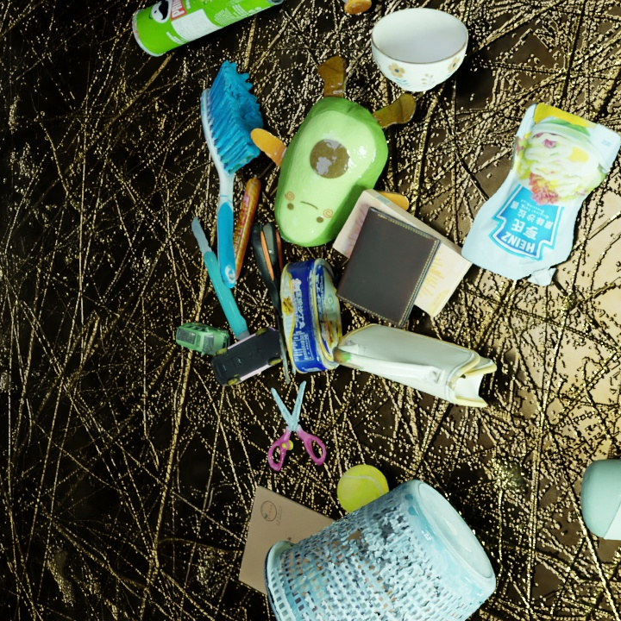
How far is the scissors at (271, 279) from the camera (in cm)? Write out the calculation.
Edges: (266, 222), (288, 383)
Actual size across the view ≈ 21.5 cm
Size in the image = √((288 - 266)² + (383 - 222)²) = 162 px
Focal length ≈ 790 px
Depth = focal length × actual size / size in the image = 790 × 21.5 / 162 = 104.8 cm
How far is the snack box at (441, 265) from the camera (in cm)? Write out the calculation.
Edges: (349, 215), (455, 288)
Actual size across the view ≈ 15.8 cm
Size in the image = √((455 - 349)² + (288 - 215)²) = 129 px
Depth = focal length × actual size / size in the image = 790 × 15.8 / 129 = 96.8 cm
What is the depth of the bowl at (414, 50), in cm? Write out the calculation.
Edges: (371, 47), (466, 47)
Actual size across the view ≈ 11.4 cm
Size in the image = 466 - 371 = 95 px
Depth = focal length × actual size / size in the image = 790 × 11.4 / 95 = 94.8 cm
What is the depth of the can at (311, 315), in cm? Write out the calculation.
Edges: (307, 259), (317, 371)
Actual size across the view ≈ 14.7 cm
Size in the image = √((317 - 307)² + (371 - 259)²) = 112 px
Depth = focal length × actual size / size in the image = 790 × 14.7 / 112 = 103.7 cm
